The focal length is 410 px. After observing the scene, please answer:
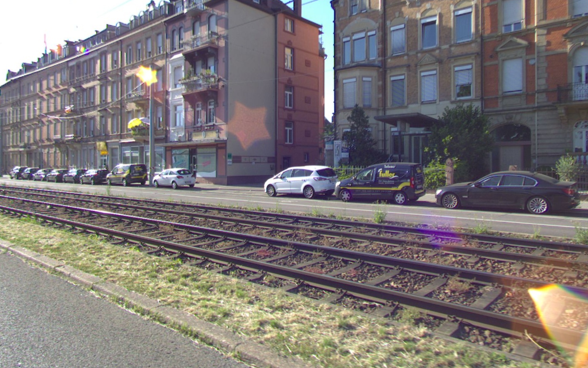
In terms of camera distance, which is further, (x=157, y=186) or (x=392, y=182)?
(x=157, y=186)

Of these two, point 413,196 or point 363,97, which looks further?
point 363,97

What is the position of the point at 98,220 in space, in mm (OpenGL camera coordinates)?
(-5581, -1005, -11759)

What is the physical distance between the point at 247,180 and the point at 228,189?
9.69ft

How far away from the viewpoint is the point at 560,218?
45.5 ft

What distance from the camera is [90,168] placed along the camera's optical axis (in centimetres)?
5045

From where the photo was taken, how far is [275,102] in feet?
121

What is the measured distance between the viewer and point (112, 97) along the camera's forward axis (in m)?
46.0

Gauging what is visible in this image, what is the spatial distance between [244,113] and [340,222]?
2522 centimetres

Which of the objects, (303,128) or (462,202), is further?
(303,128)

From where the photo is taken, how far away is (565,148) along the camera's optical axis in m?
22.0

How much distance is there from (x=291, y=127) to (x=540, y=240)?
103 ft

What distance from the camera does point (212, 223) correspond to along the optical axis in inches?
445

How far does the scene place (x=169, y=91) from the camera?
38.1 m

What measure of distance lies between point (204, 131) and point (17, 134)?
5170cm

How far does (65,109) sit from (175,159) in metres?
27.3

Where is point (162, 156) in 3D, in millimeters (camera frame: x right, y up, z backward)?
(-12571, 2590, -39215)

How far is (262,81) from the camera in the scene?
3573 cm

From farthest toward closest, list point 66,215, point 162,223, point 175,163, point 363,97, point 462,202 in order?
point 175,163 → point 363,97 → point 462,202 → point 66,215 → point 162,223

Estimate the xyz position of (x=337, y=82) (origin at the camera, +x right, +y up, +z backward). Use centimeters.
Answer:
(347, 798, -3278)

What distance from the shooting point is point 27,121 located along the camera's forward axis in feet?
215

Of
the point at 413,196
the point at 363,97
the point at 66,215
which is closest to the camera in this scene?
the point at 66,215

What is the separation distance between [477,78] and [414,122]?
5207 millimetres
